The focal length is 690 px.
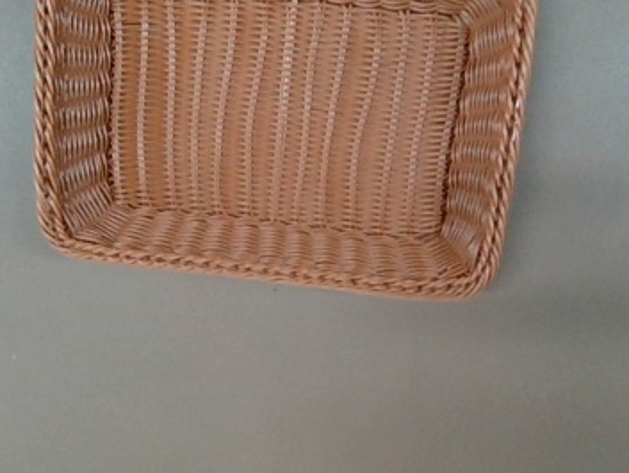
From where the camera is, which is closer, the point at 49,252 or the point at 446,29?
the point at 446,29

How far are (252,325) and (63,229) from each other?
0.560ft

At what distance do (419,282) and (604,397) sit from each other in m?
0.214

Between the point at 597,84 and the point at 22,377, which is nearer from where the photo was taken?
the point at 597,84

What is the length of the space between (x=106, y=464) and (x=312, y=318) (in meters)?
0.232

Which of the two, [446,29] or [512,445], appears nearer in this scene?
[446,29]

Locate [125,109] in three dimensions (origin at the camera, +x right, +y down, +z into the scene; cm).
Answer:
(-14.9, -9.9, 55.7)

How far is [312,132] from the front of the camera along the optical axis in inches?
21.83

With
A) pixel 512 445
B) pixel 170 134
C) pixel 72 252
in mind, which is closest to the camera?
pixel 72 252

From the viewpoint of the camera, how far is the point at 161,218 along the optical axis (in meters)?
0.561

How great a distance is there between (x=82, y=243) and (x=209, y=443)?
212mm

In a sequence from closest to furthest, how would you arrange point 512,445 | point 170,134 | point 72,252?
point 72,252, point 170,134, point 512,445

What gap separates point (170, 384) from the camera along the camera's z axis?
0.596 metres

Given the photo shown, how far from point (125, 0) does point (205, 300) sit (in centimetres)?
24.3

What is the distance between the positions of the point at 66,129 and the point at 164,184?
0.086 metres

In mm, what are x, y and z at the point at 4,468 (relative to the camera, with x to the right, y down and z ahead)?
(-281, 210, 613)

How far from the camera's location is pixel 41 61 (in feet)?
1.626

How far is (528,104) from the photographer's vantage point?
21.67 inches

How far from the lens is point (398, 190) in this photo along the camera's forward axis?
0.558m

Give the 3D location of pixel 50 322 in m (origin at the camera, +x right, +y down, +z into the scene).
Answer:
(-0.226, 0.074, 0.590)

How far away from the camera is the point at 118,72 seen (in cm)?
55.2

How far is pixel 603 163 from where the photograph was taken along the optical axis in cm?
55.5

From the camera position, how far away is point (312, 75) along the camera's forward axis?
0.547 meters
